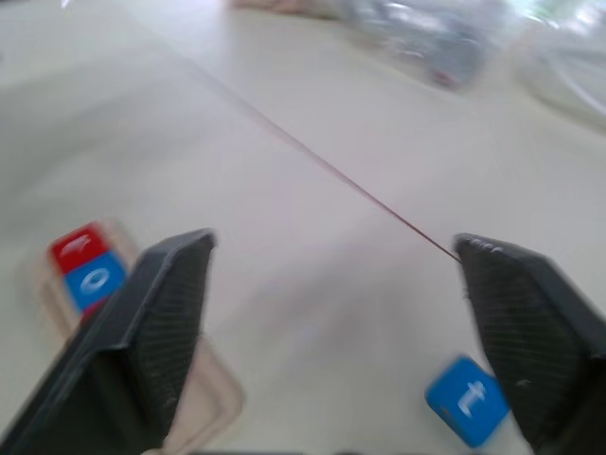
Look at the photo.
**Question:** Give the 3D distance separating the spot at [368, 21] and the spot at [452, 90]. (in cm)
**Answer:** 12.3 centimeters

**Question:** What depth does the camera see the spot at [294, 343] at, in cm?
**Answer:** 19.5 centimeters

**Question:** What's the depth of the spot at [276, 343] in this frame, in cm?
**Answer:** 19.5 centimeters

